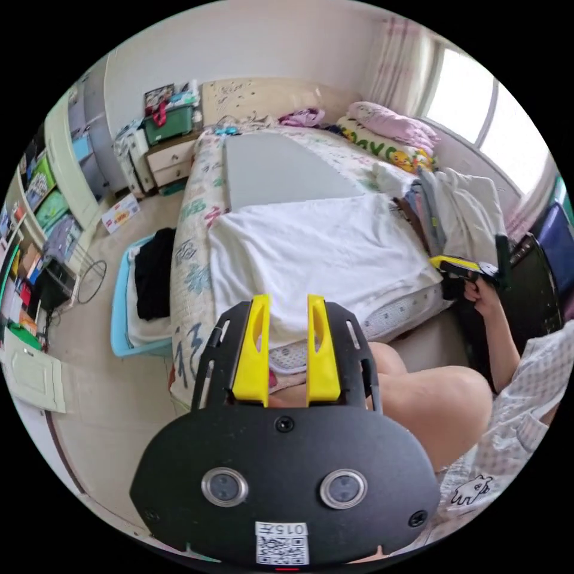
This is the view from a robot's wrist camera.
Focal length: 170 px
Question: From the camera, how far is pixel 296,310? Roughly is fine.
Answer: approx. 26 cm

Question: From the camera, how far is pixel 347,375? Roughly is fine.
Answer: approx. 7 cm

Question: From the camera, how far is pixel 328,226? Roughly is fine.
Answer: approx. 38 cm

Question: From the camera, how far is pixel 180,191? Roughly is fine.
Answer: approx. 127 cm

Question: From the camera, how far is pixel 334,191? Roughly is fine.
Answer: approx. 48 cm

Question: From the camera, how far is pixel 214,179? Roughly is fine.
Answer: approx. 53 cm

